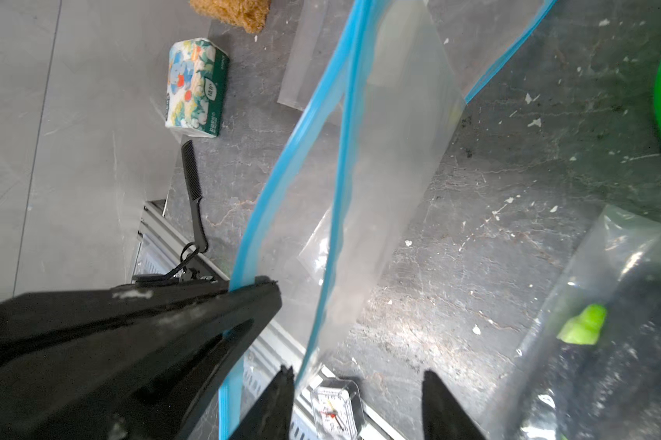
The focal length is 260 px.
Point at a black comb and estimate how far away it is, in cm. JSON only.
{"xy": [188, 151], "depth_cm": 52.7}
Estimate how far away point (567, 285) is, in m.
0.24
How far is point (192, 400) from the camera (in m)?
0.09
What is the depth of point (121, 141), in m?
0.53
